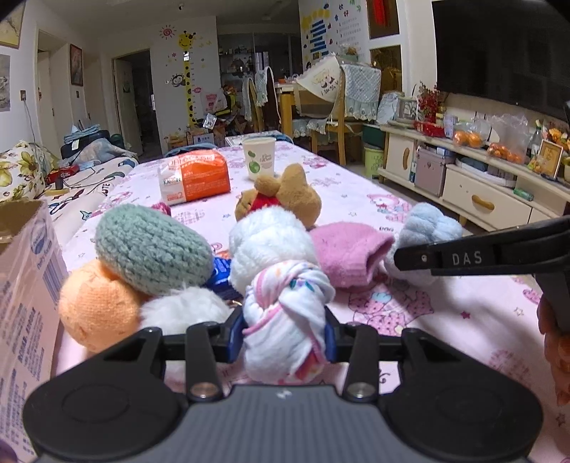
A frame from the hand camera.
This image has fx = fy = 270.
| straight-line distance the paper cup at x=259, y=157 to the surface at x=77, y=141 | 163.3 centimeters |
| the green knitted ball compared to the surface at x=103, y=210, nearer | the green knitted ball |
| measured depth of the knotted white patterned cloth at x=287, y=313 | 11.0 centimeters |
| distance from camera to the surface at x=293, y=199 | 25.3 centimeters |
